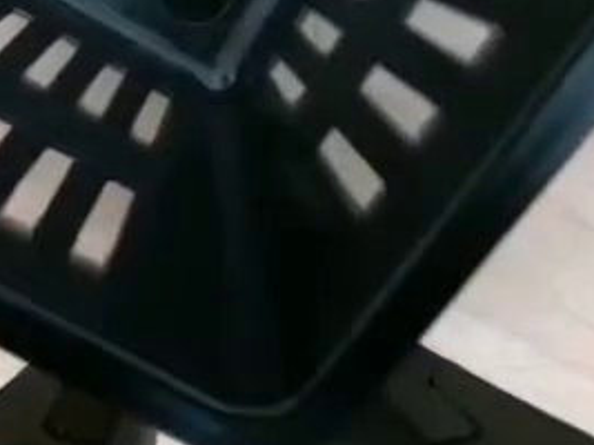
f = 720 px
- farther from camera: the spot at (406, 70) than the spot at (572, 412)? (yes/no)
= No
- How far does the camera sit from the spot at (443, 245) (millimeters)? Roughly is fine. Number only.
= 61
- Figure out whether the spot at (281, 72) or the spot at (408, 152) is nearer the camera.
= spot at (408, 152)
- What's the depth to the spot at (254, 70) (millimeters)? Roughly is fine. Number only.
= 103
